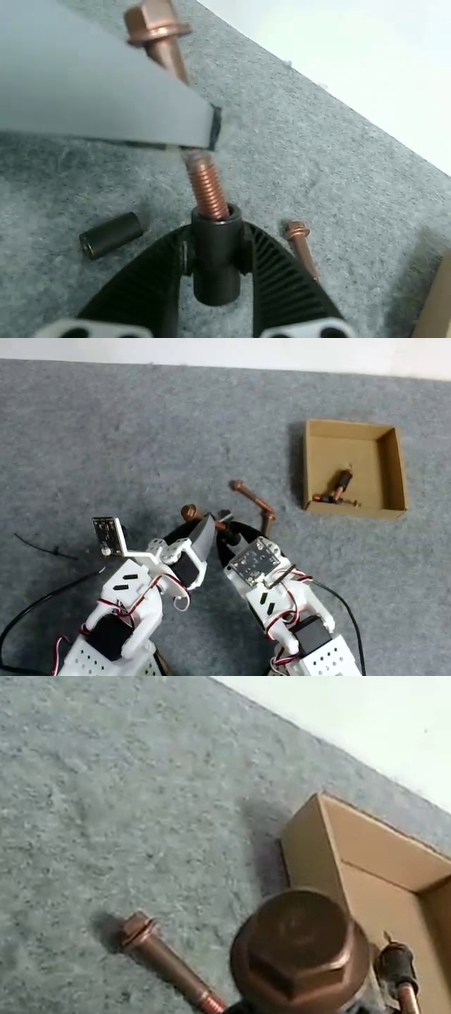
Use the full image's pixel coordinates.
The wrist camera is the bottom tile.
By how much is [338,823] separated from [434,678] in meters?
0.218

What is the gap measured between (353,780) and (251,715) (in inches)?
3.72

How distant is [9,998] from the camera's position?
230mm

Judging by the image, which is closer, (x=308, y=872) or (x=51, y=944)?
(x=51, y=944)

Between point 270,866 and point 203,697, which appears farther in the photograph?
point 203,697

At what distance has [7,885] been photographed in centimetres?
25.9

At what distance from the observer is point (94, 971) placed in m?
0.255

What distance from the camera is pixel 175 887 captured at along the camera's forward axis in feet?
1.017

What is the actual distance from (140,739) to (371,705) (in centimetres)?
26.1

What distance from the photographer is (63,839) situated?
0.290 m

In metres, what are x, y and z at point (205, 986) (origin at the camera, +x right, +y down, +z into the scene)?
(-0.009, 0.060, 0.275)

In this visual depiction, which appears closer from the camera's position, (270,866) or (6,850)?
(6,850)

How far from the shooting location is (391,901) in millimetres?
422

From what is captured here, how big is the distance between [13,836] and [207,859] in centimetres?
9.6

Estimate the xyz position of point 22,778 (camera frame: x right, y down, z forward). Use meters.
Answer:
(-0.086, -0.027, 0.300)

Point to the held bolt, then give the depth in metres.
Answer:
(297, 951), 0.102 metres

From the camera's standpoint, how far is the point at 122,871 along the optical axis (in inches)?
11.72

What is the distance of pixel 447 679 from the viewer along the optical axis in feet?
1.803
